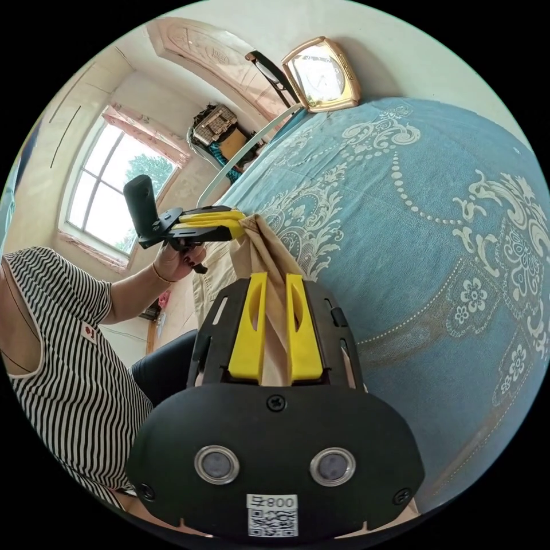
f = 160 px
- depth of the surface at [296, 142]
Use a full sentence.
- Relative to the camera, the surface at [296, 142] sits at a depth of 0.45 meters.
- Checking: how far is the surface at [166, 356] from my camera right now? Use a full sentence.
- The estimated depth of the surface at [166, 356] from the camera is 0.32 meters.
- Please tell me the depth of the surface at [299, 368] as seen from the camera. Use a full sentence.
- The surface at [299, 368] is at a depth of 0.06 meters.
- Now find how far the surface at [184, 154] is from the surface at [299, 368]. Use a full sentence.
- The actual distance between the surface at [299, 368] and the surface at [184, 154] is close to 2.80 meters.
- how far away is the surface at [183, 201] from the camera in this shot
Use a full sentence.
- The camera sees the surface at [183, 201] at a depth of 2.16 meters.
- How far off is the surface at [184, 154] from whoever took this picture? Use a full sentence.
- Measured from the camera, the surface at [184, 154] is 1.68 meters away.
- Work out how far the surface at [157, 165] is from the camera's viewpoint. Use a full sentence.
- In this image, the depth of the surface at [157, 165] is roughly 1.71 meters.
